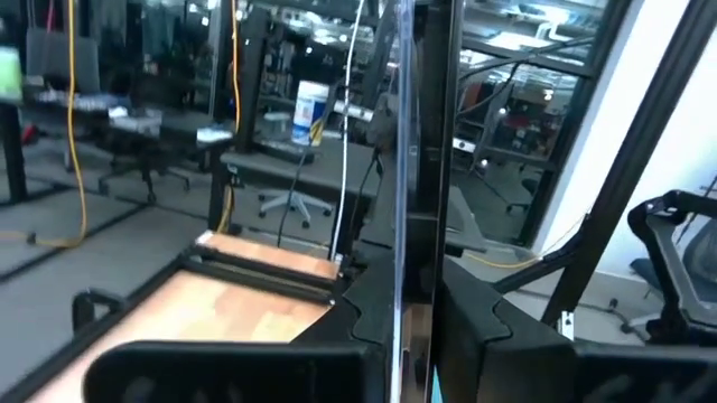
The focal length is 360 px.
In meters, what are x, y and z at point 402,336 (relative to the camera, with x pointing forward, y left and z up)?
(0.081, -0.009, -0.029)

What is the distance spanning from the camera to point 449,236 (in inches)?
40.76

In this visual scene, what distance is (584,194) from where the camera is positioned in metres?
3.16

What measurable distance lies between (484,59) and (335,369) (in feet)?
12.74

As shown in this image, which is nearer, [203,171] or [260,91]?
[260,91]

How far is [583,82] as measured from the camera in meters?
3.32

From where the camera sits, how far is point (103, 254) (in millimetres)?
2096

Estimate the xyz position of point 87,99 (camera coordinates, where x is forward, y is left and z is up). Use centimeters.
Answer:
(207.3, 158.4, 61.6)

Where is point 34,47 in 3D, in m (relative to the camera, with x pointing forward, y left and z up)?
(2.567, 2.340, 1.129)

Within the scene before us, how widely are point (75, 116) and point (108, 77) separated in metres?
1.67

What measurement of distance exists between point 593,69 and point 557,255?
3423 millimetres

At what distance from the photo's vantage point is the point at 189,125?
79.37 inches

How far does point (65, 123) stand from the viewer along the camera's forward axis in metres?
1.90

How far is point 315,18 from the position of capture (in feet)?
9.99

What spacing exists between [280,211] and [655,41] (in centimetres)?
325.6

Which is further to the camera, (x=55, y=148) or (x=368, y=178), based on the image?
(x=55, y=148)

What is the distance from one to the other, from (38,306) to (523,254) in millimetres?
3713

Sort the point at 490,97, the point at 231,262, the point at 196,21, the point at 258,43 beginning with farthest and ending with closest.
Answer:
the point at 490,97 → the point at 196,21 → the point at 258,43 → the point at 231,262

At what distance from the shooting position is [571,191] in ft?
10.49

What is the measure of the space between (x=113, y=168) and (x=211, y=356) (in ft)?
12.65

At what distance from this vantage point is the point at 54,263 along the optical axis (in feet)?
6.34

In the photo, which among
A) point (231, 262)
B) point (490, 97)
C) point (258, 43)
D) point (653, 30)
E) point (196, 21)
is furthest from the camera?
point (490, 97)

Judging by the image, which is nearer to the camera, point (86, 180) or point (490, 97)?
point (86, 180)
